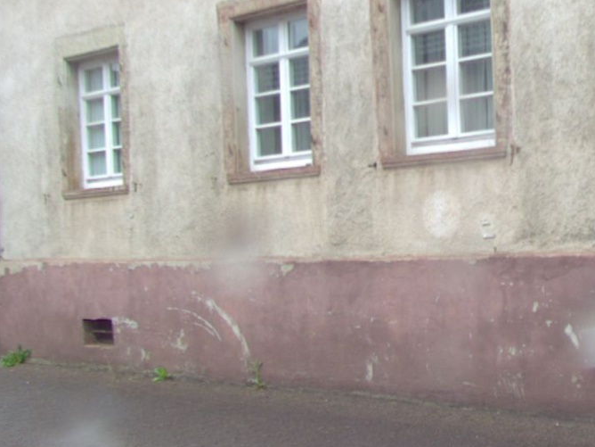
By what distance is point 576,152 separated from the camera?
6297 mm

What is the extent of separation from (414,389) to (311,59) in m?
3.62

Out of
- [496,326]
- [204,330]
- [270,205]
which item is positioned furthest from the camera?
[204,330]

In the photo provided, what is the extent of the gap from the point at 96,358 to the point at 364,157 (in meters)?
4.43

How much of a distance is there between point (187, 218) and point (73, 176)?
221cm

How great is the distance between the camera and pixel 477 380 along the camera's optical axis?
6879mm

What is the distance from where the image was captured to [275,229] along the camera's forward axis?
8.53 m

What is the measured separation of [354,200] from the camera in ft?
25.6

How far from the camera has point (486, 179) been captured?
22.5ft

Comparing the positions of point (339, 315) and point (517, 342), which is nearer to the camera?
point (517, 342)

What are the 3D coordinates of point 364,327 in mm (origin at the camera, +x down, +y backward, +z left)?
(870, -7651, -590)

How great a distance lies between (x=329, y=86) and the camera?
8033 millimetres

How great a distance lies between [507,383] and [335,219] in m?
2.20

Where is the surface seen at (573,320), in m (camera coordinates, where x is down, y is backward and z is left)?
(0.69, -6.25, -2.00)

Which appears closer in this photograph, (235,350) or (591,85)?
(591,85)

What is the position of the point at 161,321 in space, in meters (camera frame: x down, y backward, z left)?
(1.00, -9.62, 1.37)

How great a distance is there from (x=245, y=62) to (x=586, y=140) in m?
3.88

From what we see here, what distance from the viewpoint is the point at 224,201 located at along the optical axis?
9.02 metres

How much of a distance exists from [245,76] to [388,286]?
108 inches

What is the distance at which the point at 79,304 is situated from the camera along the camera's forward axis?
10729 mm

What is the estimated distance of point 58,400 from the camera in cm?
902

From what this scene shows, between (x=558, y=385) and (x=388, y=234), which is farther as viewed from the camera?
(x=388, y=234)

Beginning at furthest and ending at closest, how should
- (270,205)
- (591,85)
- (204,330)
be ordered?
(204,330) > (270,205) > (591,85)
